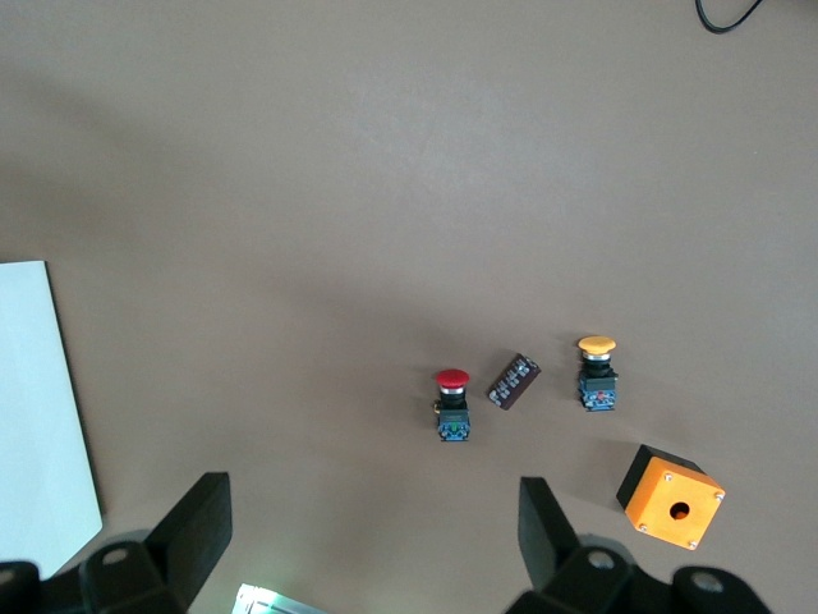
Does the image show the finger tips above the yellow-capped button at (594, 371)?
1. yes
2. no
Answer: 2
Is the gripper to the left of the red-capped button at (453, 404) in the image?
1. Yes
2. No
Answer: 1
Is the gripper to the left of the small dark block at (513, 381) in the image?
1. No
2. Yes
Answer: 2
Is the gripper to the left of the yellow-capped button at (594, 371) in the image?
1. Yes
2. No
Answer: 1
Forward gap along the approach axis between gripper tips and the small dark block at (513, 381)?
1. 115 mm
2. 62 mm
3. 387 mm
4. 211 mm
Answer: 3
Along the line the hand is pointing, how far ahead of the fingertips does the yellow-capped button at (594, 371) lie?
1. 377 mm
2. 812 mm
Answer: 1
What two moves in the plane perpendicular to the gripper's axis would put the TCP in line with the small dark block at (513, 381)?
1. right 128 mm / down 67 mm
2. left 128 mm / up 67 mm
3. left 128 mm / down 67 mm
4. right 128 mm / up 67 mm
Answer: 1
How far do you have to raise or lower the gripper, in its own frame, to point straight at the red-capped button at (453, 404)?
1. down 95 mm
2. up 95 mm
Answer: 1
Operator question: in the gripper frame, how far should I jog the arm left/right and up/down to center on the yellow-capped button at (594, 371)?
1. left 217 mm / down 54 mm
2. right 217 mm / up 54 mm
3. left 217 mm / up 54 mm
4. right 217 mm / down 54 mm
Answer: 4
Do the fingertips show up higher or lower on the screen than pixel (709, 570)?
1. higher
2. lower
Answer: 1
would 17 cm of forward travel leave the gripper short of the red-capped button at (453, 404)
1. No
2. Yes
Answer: 2
